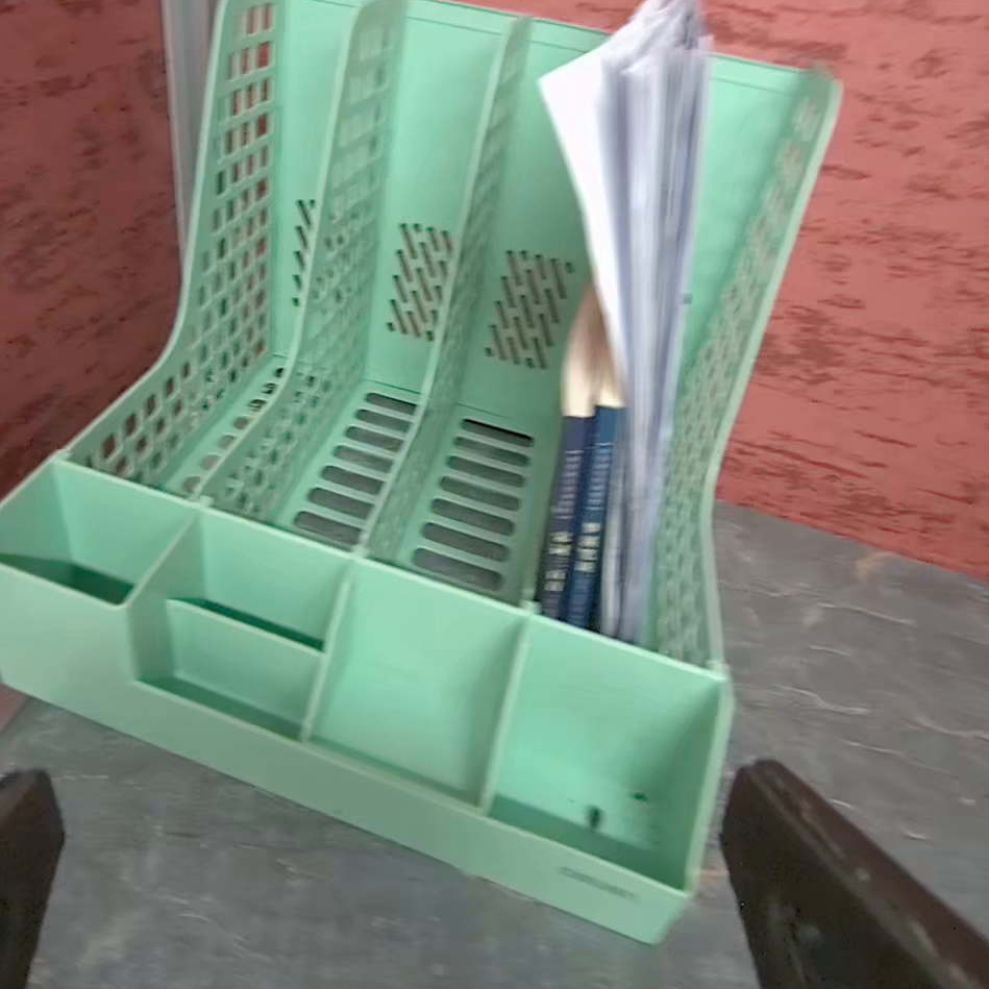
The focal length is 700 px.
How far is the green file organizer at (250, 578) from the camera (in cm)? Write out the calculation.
Physical span ≈ 42.2 cm
Opposite edges: (311, 807), (463, 5)
Apparent span = √((463 - 311)² + (807 - 5)²) = 816 px
Depth = focal length · physical span / apparent span = 700 · 42.2 / 816 = 36.2 cm
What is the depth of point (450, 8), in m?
0.43
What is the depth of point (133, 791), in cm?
31.8
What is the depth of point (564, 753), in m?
0.33
